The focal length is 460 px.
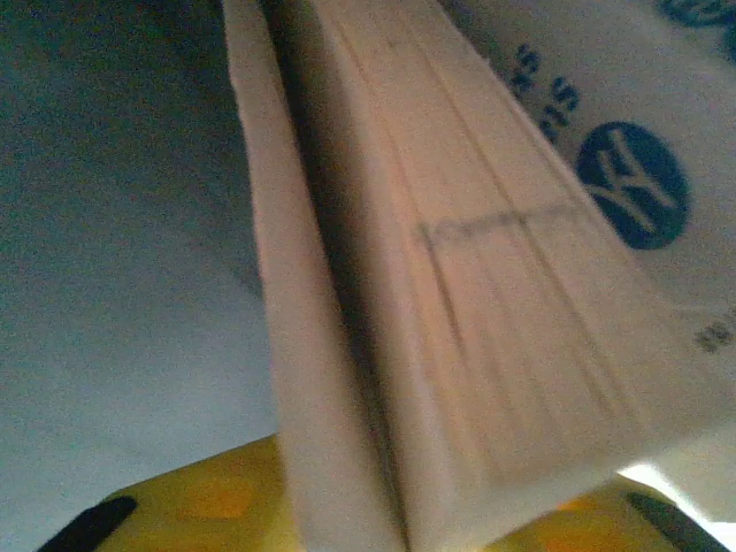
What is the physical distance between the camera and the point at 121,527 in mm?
57

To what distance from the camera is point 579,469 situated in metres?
0.046

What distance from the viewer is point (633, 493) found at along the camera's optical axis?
2.44 inches

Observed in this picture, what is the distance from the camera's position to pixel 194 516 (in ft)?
0.200

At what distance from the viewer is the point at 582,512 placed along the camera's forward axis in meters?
0.058

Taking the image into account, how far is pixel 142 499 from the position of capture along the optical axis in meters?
0.063

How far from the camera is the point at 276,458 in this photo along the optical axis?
0.075 meters

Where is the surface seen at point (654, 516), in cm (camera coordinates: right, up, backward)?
(3.6, -3.0, -5.7)

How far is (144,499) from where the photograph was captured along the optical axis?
0.063 m

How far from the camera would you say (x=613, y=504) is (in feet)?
0.196
